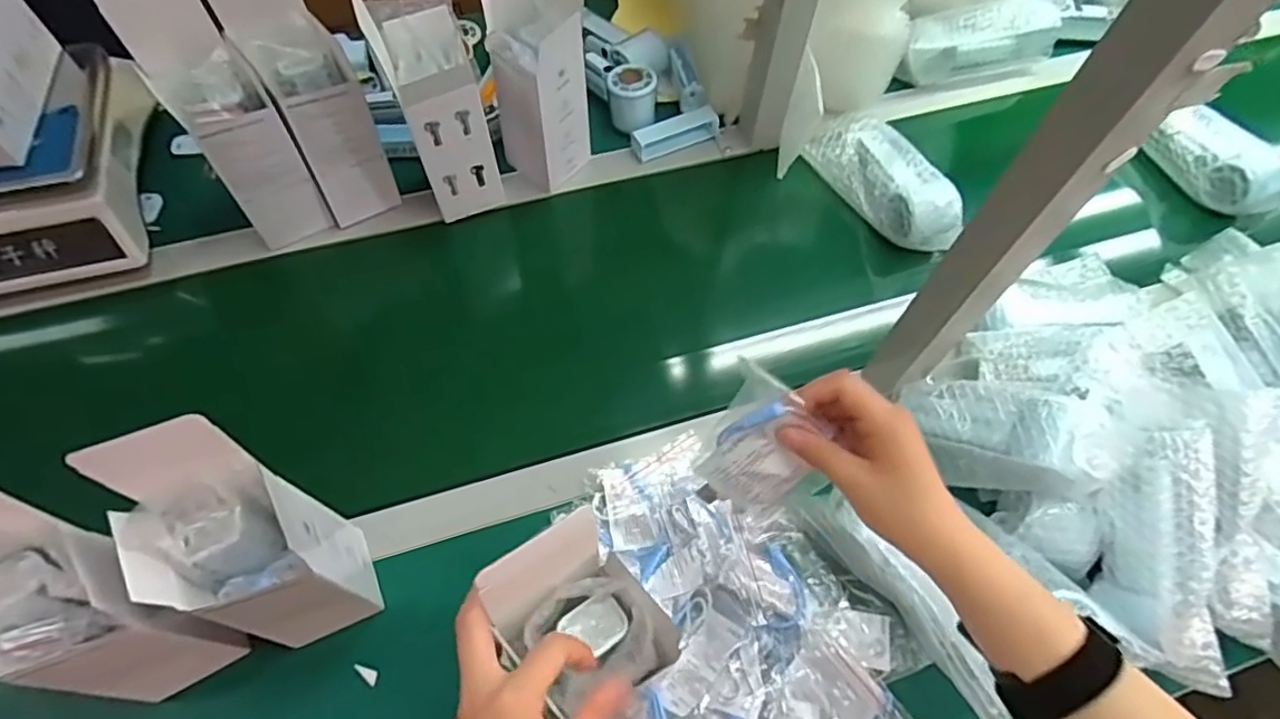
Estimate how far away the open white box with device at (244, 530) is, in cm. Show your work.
Endpoints: (176, 416), (286, 646)
Real size ≈ 16.9 cm
Size in pixels = √((286 - 176)² + (646 - 416)²) = 255 px
Focal length ≈ 660 px
Distance from the camera = focal length × real size / size in pixels = 660 × 16.9 / 255 = 43.7 cm
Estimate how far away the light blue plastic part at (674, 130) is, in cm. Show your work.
Endpoints: (632, 149), (719, 118)
Real size ≈ 10.8 cm
Size in pixels = √((719 - 632)² + (149 - 118)²) = 92 px
Distance from the camera = focal length × real size / size in pixels = 660 × 10.8 / 92 = 77.5 cm
